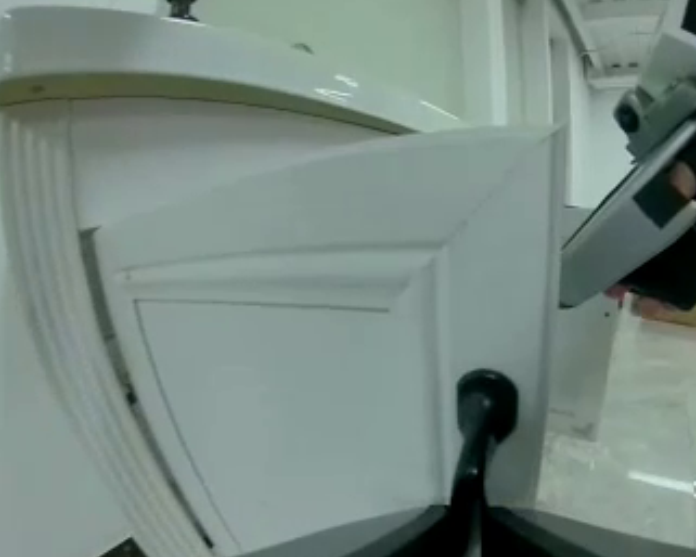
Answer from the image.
[request] How much greater is the camera distance to point (361, 133) than to point (662, 204)?
Options: 2154 mm | 571 mm | 1109 mm | 294 mm
[reply] 294 mm
[request] Work out how far point (694, 202) is from the camera's viewpoint.
Options: 94 mm | 53 mm | 166 mm | 30 mm
[reply] 94 mm
[request] Of point (512, 74) and point (692, 339), which lies nearer to the camera?
Options: point (512, 74) | point (692, 339)
[reply] point (692, 339)
[request] Camera distance of point (571, 406)?
Options: 472 mm | 69 mm | 249 mm | 131 mm
[reply] 472 mm
[request] Judge whether point (616, 417) lies more than 400 mm away from the camera.
Options: Yes | No
[reply] Yes
